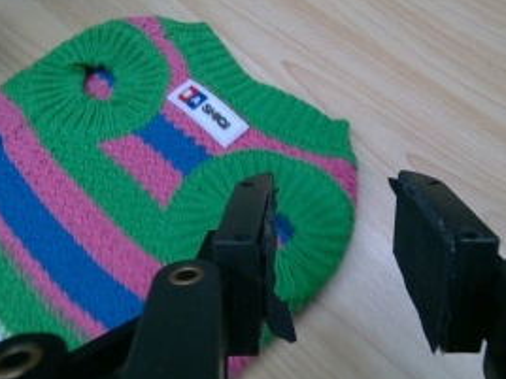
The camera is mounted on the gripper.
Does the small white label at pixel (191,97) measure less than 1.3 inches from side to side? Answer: yes
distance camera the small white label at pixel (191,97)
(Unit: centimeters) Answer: Looking through the camera, the small white label at pixel (191,97) is about 17.9 centimeters away.
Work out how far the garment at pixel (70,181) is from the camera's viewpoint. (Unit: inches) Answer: The range from the camera to the garment at pixel (70,181) is 6.4 inches.
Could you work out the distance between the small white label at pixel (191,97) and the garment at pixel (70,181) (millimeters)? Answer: The distance of the small white label at pixel (191,97) from the garment at pixel (70,181) is about 60 millimeters.
